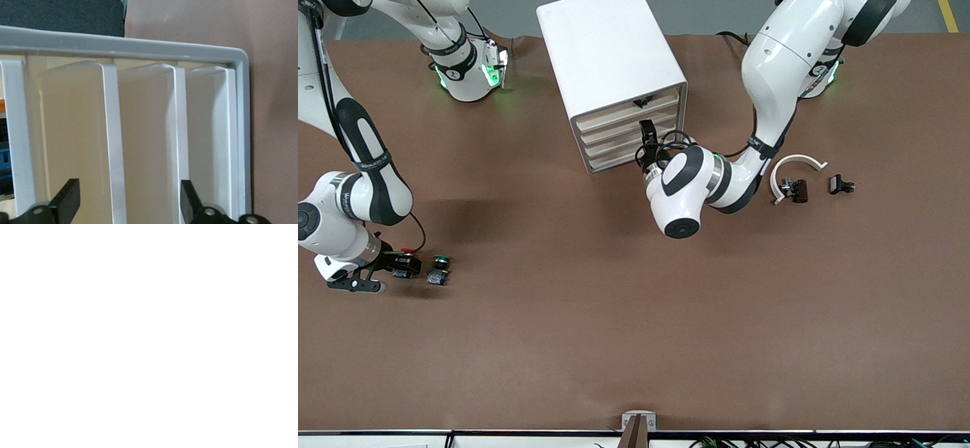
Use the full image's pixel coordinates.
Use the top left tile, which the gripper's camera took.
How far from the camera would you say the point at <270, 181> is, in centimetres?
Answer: 21.3 centimetres.
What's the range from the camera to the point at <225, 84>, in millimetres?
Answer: 227 millimetres.
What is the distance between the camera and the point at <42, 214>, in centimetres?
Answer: 10.3 centimetres.
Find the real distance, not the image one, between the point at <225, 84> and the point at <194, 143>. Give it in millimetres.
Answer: 90 millimetres.
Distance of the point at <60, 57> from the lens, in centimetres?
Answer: 14.8 centimetres.
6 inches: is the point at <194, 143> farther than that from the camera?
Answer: Yes.
